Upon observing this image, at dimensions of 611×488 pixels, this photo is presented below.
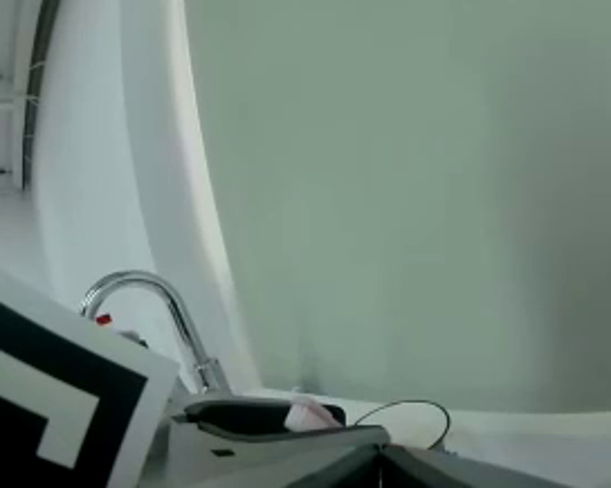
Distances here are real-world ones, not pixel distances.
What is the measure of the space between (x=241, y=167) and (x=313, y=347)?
1.302 feet

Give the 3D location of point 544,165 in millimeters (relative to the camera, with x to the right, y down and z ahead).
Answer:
(276, -101, 335)

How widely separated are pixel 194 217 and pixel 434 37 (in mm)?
616

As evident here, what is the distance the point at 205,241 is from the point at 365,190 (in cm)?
43.8

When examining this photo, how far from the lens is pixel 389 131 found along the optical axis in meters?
0.471

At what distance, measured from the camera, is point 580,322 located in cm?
32.3

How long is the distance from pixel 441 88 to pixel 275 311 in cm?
52.2

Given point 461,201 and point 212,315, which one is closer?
point 461,201

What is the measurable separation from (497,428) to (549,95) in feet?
1.206

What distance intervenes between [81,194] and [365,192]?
3.002 ft

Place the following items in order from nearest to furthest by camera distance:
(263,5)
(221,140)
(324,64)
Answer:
(324,64) → (263,5) → (221,140)

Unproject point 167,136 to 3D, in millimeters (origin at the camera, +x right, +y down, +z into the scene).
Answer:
(-327, -253, 788)

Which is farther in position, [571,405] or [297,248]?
[297,248]

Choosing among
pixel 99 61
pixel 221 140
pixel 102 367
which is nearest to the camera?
pixel 102 367

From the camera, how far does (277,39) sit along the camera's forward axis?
602mm

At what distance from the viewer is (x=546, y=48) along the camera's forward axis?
310 mm

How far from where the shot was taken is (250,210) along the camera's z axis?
2.350 ft

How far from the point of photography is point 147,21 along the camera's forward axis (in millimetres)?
792

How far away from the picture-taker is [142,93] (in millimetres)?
764

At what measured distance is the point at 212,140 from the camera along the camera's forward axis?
78.2 cm

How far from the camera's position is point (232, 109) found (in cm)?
71.8

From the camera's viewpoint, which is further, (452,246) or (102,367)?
(452,246)

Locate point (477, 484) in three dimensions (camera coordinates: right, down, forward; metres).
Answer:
(0.039, 0.058, 0.063)
